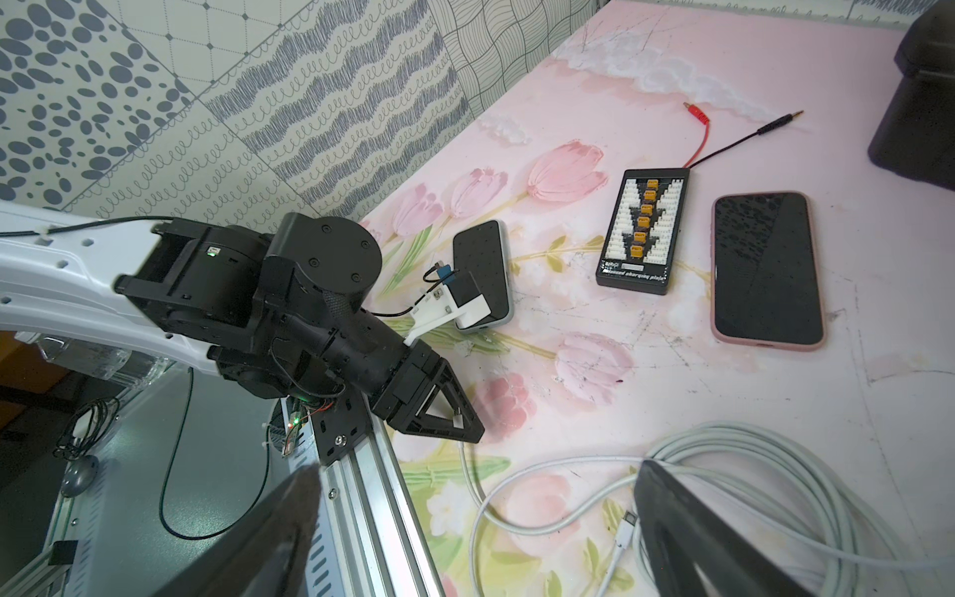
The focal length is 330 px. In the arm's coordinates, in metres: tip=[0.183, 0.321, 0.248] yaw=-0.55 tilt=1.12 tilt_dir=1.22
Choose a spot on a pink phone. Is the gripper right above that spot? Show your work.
Pink phone: pixel (767, 301)
Spot straight below the gripper: (582, 524)
Offset right in the picture: about 0.184 m
Offset up in the picture: about 0.148 m
Picture right, in the arm's axes = (cos(yaw), sin(yaw)) = (cos(-0.55), sin(-0.55)) = (0.853, -0.523)
Picture up, in the arm's axes = (-sin(yaw), cos(yaw)) = (0.523, 0.853)
Move = offset right * picture right + offset up * picture up = 0.184 * (0.853, -0.523) + 0.148 * (0.523, 0.853) = (0.234, 0.030) m
New position = tip + move = (0.183, 0.321) + (0.234, 0.030) = (0.417, 0.351) m
Length of the move = sqrt(0.234^2 + 0.030^2) = 0.236 m
Lined up (within 0.02 m)? 0.236 >= 0.02, so no
